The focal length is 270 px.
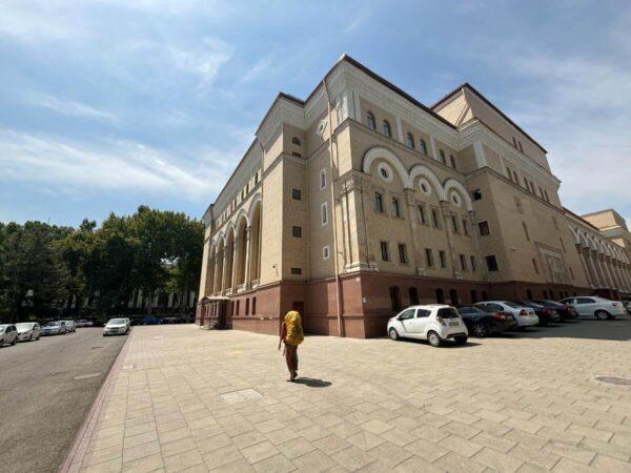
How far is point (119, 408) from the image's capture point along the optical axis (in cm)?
554

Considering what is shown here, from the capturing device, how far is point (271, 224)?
891 inches

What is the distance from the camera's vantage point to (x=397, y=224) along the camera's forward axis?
1978cm

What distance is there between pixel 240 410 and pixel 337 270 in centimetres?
1283

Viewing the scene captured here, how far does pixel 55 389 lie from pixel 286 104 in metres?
23.2

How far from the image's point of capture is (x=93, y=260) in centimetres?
4994

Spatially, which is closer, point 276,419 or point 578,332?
point 276,419

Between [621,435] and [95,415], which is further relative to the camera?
[95,415]

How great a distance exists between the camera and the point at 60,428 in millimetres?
4887

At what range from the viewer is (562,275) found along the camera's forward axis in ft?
98.2

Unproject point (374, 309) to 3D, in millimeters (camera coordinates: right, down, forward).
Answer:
(3417, 4203, 15766)

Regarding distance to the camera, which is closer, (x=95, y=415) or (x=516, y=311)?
(x=95, y=415)

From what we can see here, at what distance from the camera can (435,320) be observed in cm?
1140

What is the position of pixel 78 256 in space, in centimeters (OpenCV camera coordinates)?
(-4346, 376, 5025)

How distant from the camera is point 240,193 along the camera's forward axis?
34.2 m

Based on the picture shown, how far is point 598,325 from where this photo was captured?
16.4 meters

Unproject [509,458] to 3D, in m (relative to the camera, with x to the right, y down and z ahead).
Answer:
(2.27, 2.60, 3.21)

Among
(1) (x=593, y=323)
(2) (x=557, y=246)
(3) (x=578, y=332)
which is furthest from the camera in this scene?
(2) (x=557, y=246)

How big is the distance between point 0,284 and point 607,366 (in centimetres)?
6082

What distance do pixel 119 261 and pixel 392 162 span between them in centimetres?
5112

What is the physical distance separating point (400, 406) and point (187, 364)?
26.5 ft

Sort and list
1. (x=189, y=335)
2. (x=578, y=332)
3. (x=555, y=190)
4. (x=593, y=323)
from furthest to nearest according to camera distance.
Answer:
(x=555, y=190)
(x=189, y=335)
(x=593, y=323)
(x=578, y=332)

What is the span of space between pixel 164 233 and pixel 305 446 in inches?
2200
